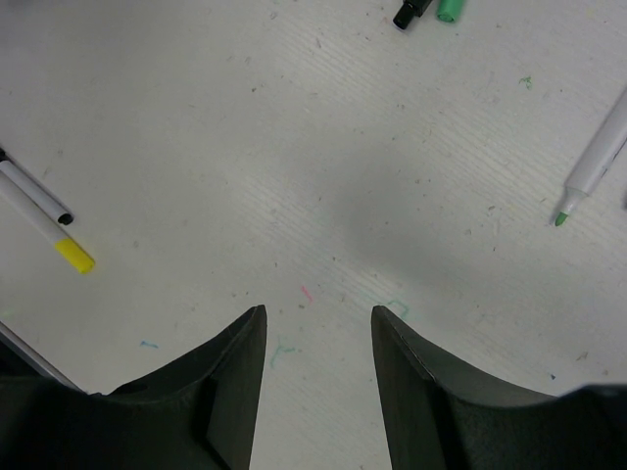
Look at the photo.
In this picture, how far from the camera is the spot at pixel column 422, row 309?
24.0 cm.

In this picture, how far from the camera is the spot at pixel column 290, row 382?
27.2 cm.

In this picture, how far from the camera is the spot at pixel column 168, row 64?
25.6 cm.

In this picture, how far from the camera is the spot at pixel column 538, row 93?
20.4 cm.

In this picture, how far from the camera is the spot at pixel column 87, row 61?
27.1 cm.

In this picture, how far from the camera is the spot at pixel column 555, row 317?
22.1 cm.

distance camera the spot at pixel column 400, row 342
10.3 cm.

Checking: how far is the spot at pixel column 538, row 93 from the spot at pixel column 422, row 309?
13.8 cm.

